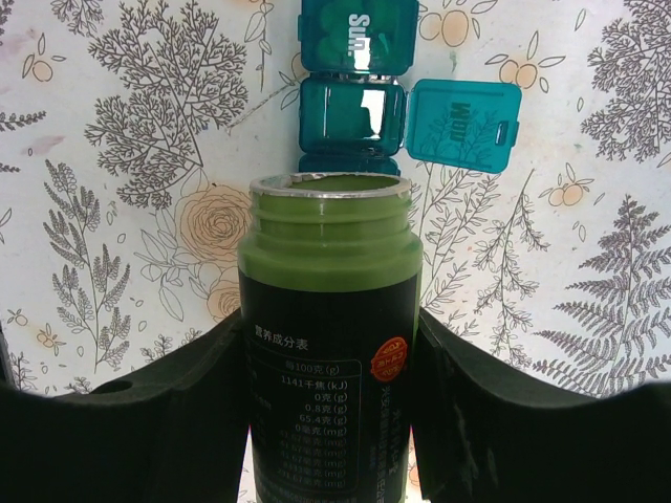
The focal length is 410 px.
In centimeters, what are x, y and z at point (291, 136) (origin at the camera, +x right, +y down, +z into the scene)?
(-1.9, -5.0, 17.4)

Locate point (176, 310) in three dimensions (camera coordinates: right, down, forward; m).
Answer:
(-0.079, 0.027, 0.204)

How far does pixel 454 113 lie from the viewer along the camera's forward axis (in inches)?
5.52

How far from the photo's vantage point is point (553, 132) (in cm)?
18.0

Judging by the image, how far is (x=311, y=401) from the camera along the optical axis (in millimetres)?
99

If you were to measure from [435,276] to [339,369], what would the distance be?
0.121 metres

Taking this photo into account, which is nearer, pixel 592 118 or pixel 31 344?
pixel 592 118

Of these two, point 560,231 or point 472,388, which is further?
point 560,231

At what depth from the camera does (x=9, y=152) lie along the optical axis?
0.169 m

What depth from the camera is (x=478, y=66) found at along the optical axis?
0.547 ft

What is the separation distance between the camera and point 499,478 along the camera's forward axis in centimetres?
6.5

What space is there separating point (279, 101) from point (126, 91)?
0.199ft

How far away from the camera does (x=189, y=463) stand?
7.5cm

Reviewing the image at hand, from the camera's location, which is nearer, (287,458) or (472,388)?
(472,388)

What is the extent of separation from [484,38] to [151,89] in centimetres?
13.4

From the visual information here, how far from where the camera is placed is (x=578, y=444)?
4.6 centimetres

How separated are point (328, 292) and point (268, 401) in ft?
0.117

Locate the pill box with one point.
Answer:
[351, 100]

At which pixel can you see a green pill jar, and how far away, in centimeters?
(330, 241), 8.9 centimeters
